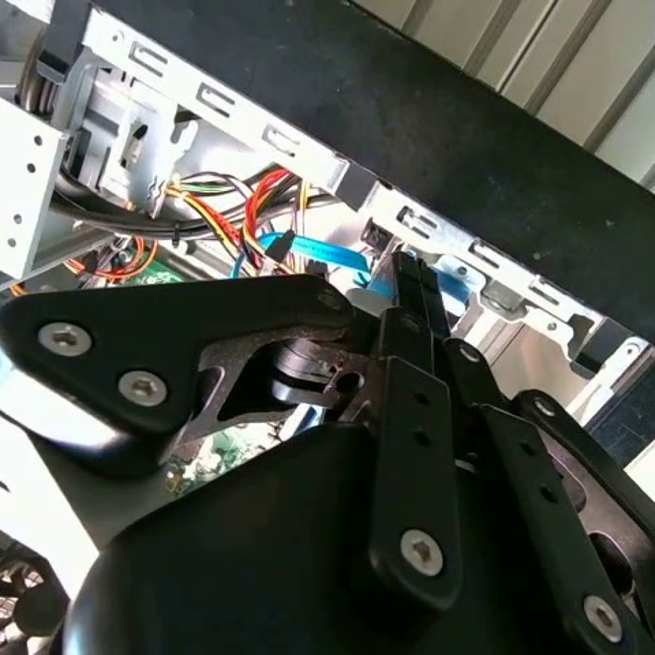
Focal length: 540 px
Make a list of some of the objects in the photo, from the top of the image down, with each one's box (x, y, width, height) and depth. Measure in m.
- black cable: [55, 168, 96, 56]; 0.233 m
- red and yellow wire: [166, 187, 88, 89]; 0.270 m
- black cable: [50, 194, 162, 46]; 0.291 m
- red and yellow wire: [66, 237, 92, 45]; 0.335 m
- green circuit board: [124, 262, 62, 25]; 0.352 m

